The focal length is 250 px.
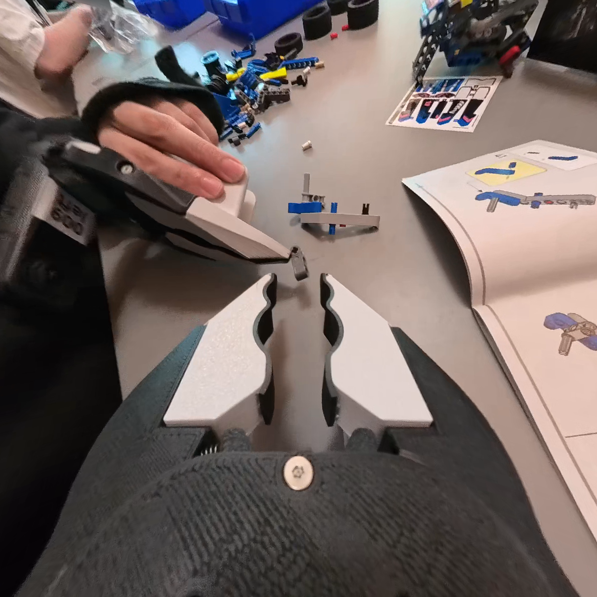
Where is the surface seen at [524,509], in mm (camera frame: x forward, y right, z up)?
(48, 44, -41)

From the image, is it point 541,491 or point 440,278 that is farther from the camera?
point 440,278

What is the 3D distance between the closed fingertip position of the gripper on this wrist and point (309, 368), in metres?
0.060

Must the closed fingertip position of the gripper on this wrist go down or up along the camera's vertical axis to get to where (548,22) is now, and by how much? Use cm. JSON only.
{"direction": "up", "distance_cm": 21.9}

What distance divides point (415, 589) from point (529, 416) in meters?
0.129

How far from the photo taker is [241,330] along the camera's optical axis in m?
0.091

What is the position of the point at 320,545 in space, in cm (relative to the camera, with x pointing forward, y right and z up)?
(4.1, 0.4, -4.0)

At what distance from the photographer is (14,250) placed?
145 mm

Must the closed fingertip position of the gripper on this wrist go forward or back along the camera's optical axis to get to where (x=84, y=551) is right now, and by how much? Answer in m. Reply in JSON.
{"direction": "back", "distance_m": 0.112}

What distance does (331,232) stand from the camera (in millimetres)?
197

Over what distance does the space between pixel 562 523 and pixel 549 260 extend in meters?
0.122

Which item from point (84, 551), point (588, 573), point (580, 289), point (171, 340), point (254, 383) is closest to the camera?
point (84, 551)

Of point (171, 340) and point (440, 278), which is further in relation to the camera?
point (171, 340)

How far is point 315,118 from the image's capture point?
0.950ft

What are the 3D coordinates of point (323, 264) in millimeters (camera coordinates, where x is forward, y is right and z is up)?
(194, 19, 27)

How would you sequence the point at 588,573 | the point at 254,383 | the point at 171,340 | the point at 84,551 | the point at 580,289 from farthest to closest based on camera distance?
the point at 171,340
the point at 580,289
the point at 588,573
the point at 254,383
the point at 84,551

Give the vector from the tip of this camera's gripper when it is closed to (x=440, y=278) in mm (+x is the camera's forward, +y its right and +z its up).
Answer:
(13, 93, -1)

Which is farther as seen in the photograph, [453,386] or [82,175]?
[82,175]

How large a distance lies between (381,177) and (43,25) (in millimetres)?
1111

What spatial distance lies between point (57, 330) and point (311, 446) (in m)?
0.199

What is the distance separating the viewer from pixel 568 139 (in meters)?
0.188

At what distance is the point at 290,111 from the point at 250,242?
0.828ft

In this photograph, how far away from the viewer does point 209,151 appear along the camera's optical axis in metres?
0.158

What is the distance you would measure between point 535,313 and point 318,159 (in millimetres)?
217

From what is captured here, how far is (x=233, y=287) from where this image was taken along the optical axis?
0.676 feet

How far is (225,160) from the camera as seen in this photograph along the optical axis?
15.9cm

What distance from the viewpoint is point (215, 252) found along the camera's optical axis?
0.180 meters
